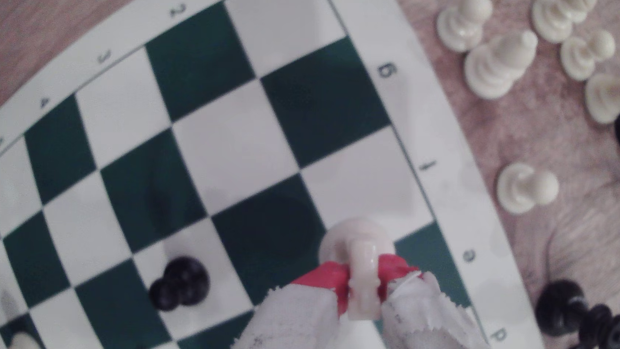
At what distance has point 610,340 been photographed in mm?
105

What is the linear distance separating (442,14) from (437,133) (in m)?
0.047

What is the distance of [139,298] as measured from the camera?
0.528ft

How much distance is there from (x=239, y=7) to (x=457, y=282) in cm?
13.3

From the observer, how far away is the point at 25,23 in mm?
169

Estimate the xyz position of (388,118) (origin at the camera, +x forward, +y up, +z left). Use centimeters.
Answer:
(15.9, 2.0, -2.8)

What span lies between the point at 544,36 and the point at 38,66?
223 millimetres

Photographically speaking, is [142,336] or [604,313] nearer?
[604,313]

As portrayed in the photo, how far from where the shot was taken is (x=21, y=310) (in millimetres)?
163

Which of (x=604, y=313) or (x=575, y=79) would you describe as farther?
(x=575, y=79)

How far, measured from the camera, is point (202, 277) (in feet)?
0.507

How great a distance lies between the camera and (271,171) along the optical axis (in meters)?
0.161

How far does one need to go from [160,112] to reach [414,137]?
95 mm

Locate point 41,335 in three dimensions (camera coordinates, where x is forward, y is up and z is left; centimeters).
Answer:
(16.2, -7.6, 12.9)

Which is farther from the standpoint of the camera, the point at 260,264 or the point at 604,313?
the point at 260,264

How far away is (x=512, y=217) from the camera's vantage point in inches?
6.18

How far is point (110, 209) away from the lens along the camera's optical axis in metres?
0.163

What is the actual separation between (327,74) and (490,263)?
93 millimetres

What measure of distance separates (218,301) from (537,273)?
0.406 feet

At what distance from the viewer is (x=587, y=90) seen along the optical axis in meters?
0.153

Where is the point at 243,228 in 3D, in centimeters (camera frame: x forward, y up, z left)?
(16.0, -1.9, 2.4)
